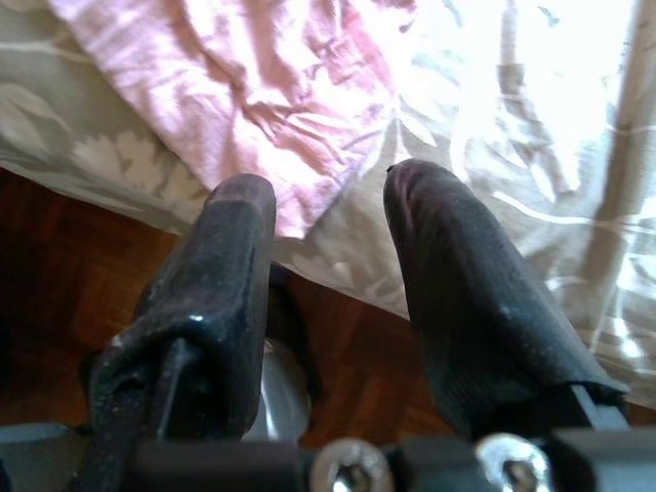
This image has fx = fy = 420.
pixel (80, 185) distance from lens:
12 inches
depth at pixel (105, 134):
9 inches
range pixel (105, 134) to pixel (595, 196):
11 inches
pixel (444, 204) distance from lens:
3 inches
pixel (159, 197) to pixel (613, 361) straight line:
13 inches
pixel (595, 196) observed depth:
9 inches
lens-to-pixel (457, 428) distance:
3 inches
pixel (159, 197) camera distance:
10 inches
